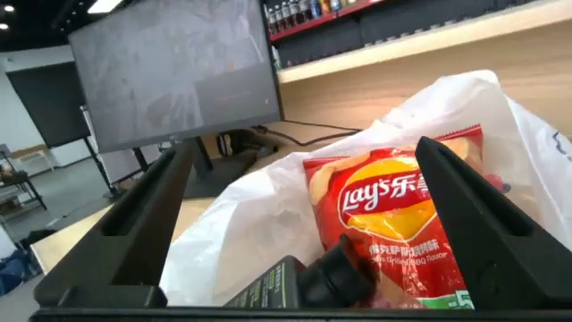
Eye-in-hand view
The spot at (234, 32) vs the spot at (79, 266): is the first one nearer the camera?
no
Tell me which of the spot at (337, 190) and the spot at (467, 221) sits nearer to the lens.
Should be the spot at (467, 221).
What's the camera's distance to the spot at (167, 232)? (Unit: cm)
I'd estimate 9.7 cm.
